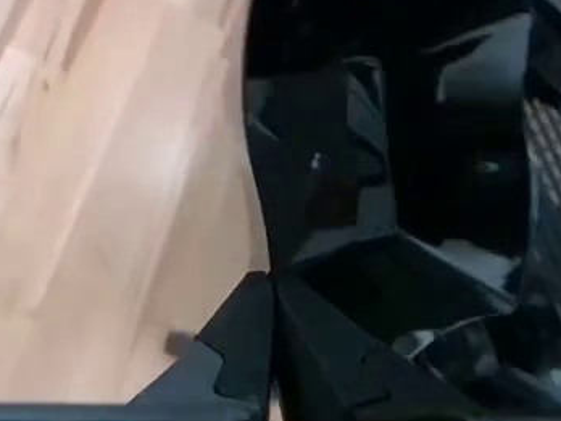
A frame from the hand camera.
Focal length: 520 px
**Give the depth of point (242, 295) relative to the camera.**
0.092 meters

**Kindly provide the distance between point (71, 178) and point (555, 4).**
0.345 meters

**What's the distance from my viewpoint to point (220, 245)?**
0.388 meters

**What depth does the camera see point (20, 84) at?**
0.346 meters

